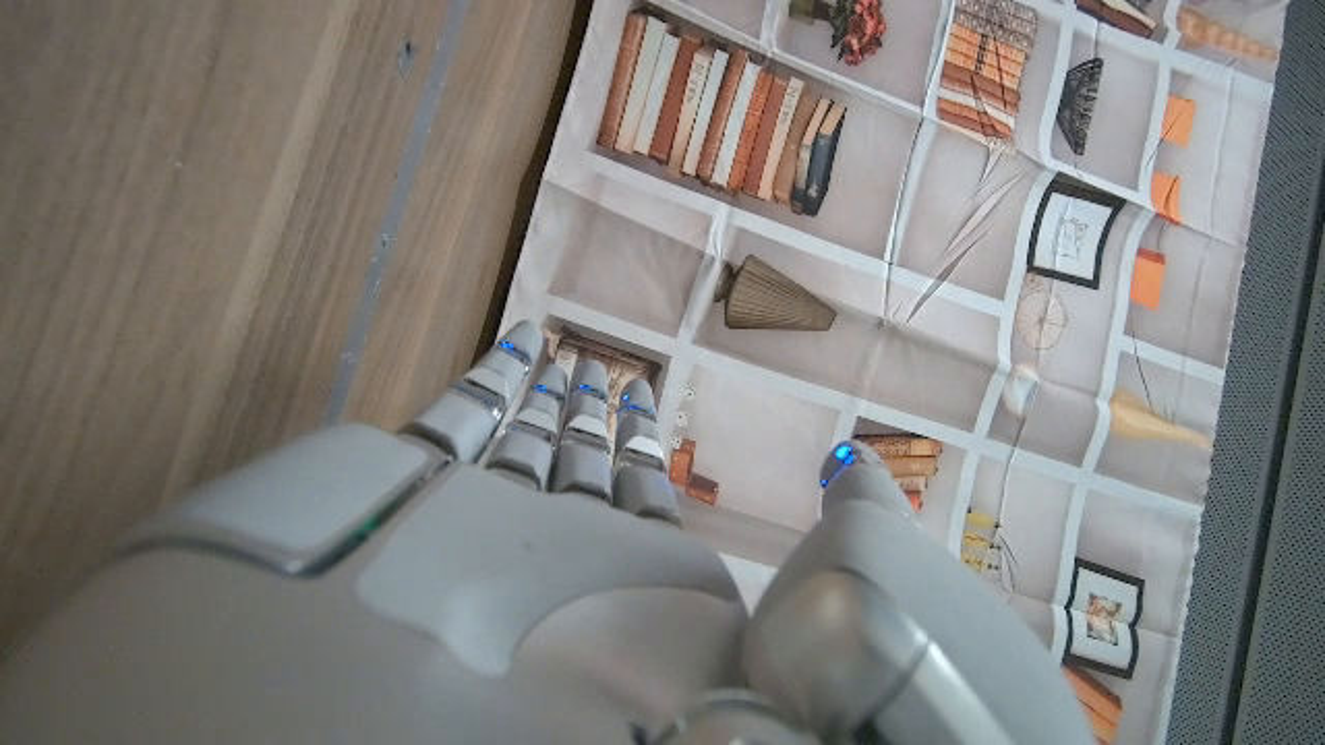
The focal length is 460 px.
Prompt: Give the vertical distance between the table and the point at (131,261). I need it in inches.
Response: around 0.0 inches

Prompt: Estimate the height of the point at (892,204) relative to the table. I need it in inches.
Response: around 15.4 inches

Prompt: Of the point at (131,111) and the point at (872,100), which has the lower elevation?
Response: the point at (131,111)

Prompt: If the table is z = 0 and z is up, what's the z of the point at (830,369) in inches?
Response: around 14.7 inches

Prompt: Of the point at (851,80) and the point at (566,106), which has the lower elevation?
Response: the point at (566,106)

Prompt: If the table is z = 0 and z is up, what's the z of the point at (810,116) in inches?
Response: around 10.7 inches

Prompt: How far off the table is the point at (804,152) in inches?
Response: around 10.9 inches

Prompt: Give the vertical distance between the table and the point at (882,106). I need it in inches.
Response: around 13.7 inches

